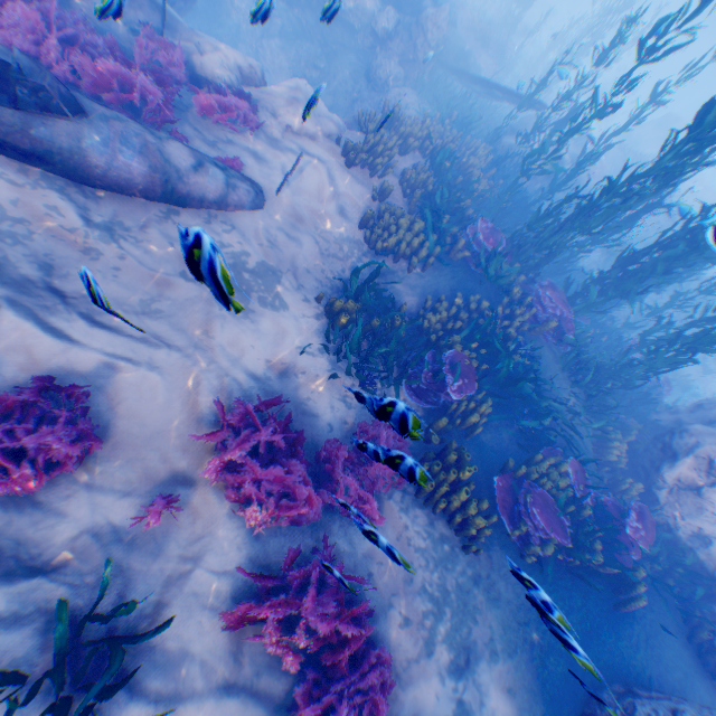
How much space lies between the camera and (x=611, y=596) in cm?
625

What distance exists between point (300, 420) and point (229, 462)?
136 centimetres

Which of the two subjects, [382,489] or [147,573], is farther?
[382,489]

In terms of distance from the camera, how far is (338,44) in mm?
15461

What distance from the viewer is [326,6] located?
5.51 meters

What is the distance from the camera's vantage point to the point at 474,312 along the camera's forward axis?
8.17 metres

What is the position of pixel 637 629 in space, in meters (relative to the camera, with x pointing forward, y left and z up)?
(6.06, -4.73, -4.59)

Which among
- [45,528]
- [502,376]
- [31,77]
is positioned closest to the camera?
[45,528]

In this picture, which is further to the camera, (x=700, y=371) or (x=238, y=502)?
(x=700, y=371)

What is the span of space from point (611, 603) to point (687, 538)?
3.00m

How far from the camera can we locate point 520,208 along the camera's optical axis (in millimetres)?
12211

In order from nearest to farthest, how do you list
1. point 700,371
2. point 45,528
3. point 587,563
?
point 45,528, point 587,563, point 700,371

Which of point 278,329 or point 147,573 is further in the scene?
point 278,329

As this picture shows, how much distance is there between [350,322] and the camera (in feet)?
23.5

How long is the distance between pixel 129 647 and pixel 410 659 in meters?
3.17

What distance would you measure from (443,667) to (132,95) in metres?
10.3

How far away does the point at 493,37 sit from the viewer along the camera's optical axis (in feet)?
72.0

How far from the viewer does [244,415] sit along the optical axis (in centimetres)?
507

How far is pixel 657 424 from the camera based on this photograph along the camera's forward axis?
9.58 metres

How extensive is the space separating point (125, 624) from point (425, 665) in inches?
138

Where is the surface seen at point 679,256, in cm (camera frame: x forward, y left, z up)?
(773, -695, 219)

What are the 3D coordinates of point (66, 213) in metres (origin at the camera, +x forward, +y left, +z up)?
(5.13, 4.18, 2.08)

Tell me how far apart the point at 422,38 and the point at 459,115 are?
3114mm
